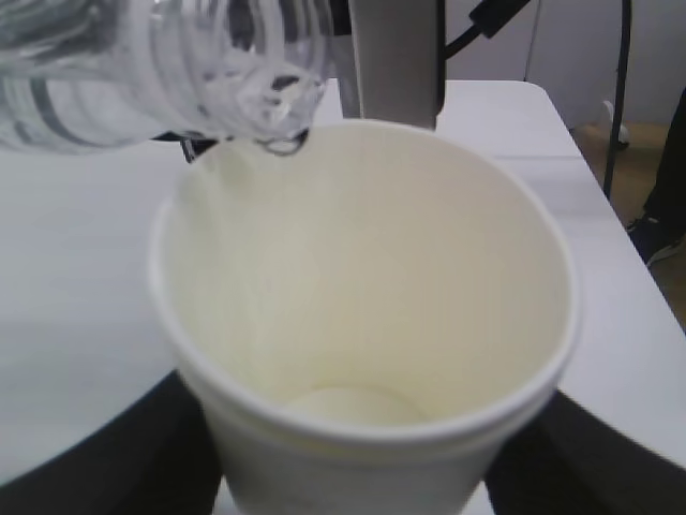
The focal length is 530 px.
Relative to the camera, the spot at pixel column 656, row 427 sits at a depth of 22 cm.
The spot at pixel column 69, row 406 has a depth from the camera of 23 cm.
The spot at pixel column 103, row 260 appears at a camera distance of 31 cm.
The distance from the camera to the spot at pixel column 667, row 50 is 170 cm.
The vector from the spot at pixel column 95, row 332 to the spot at pixel column 667, row 50 has a length of 195 cm.
As for the spot at pixel column 66, row 191 and the spot at pixel column 656, row 54, the farther away is the spot at pixel column 656, row 54.
Between the spot at pixel column 656, row 54 and the spot at pixel column 66, row 191, the distance is 188 cm.
The camera is separated from the spot at pixel column 95, row 332 by 26 cm.
